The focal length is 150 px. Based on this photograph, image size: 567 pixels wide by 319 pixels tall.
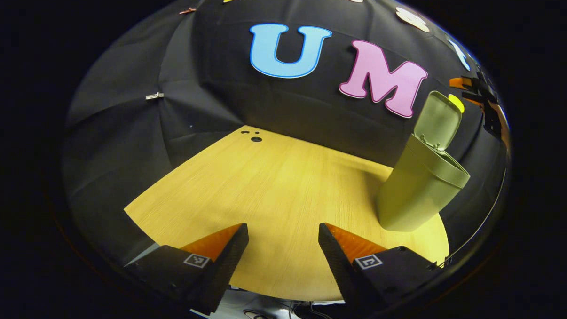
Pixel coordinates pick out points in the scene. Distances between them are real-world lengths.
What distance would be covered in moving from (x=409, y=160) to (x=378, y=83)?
0.393m

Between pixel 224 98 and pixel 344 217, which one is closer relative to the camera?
pixel 344 217

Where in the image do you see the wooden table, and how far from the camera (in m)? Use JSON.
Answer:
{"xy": [272, 184], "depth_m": 0.471}

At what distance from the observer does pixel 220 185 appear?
1.369ft

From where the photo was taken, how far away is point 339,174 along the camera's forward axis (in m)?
0.588

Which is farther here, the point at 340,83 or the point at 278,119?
the point at 278,119

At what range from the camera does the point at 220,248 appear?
9.4 centimetres

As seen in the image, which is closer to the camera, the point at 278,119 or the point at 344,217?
the point at 344,217

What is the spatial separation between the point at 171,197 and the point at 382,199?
0.660m

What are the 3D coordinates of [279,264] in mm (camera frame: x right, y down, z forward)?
(-9, 251, 245)

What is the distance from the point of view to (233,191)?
0.409 m

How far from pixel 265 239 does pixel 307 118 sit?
58.3cm

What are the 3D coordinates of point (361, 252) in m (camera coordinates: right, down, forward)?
(0.060, 0.081, 0.083)

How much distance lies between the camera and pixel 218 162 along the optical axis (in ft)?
1.671

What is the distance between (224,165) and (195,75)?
575 mm

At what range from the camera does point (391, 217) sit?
334mm

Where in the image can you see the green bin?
[418,188]

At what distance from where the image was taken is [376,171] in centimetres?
67.4

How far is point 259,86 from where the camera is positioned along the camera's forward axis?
2.001 feet
